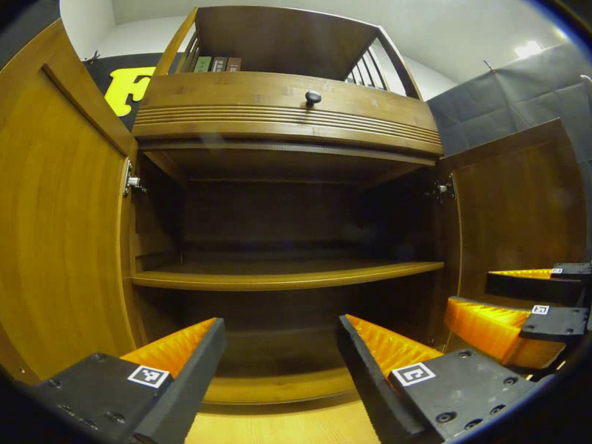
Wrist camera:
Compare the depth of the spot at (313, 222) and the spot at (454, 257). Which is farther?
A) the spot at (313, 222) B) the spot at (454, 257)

A) the spot at (313, 222)

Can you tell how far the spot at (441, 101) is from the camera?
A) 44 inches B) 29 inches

A) 44 inches

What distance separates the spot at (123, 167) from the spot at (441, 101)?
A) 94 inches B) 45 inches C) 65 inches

C) 65 inches

